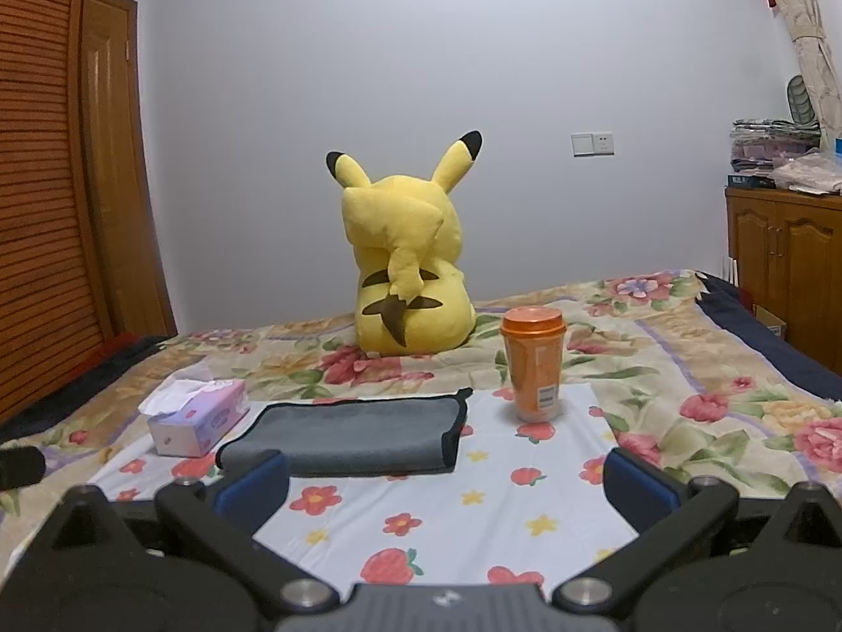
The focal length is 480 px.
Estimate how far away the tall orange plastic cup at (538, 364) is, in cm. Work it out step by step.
Actual size: about 6.4 cm
Edge pixels: (508, 364), (561, 364)
Size in the image = 561 - 508 = 53 px
Distance from the camera = focal length * actual size / size in the image = 480 * 6.4 / 53 = 58.0 cm
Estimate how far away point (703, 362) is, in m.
0.718
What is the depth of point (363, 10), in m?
1.584
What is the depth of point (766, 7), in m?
1.379
